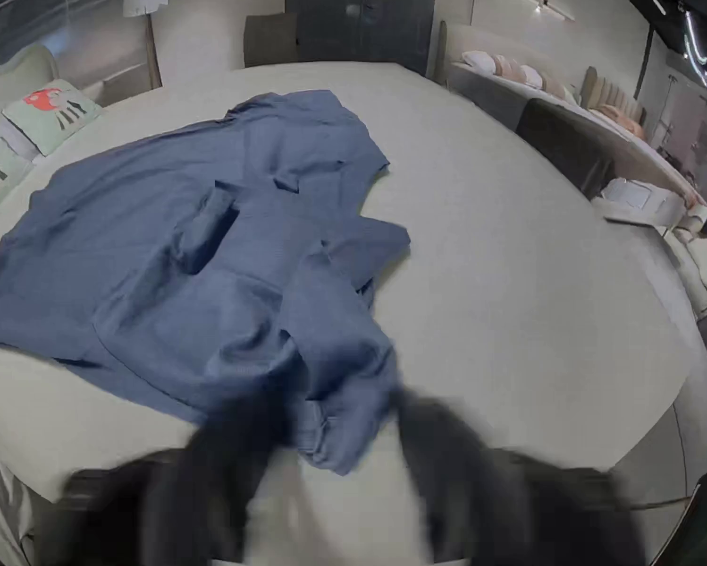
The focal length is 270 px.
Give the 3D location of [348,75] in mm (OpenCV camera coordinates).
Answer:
(-10, -673, 701)

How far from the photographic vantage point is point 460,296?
185 mm

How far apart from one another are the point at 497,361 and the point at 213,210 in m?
0.25

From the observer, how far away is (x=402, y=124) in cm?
39.7

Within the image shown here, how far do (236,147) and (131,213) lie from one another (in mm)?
157

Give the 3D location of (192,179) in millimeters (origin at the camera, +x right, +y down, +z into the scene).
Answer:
(-181, -115, 252)

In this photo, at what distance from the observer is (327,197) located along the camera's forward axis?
245mm

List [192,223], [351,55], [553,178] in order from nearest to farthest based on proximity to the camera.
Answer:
[192,223], [553,178], [351,55]

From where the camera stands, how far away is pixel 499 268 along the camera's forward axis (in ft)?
0.68

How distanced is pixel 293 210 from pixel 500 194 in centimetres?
23.9

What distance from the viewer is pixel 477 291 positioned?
0.624 ft

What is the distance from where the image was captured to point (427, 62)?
84.29 inches

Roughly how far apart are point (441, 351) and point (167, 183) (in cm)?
32.6

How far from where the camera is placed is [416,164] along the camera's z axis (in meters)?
0.30

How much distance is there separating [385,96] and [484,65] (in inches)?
88.26

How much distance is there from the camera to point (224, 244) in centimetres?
19.7

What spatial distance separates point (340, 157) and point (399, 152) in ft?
0.28

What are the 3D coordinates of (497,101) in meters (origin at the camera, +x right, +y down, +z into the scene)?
(1.064, -1.292, 1.471)

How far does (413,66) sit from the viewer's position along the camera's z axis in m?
2.19

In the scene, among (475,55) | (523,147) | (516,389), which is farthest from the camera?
(475,55)

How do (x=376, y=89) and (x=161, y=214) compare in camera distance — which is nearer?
(x=161, y=214)

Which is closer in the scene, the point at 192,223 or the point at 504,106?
the point at 192,223

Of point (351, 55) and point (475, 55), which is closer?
point (475, 55)
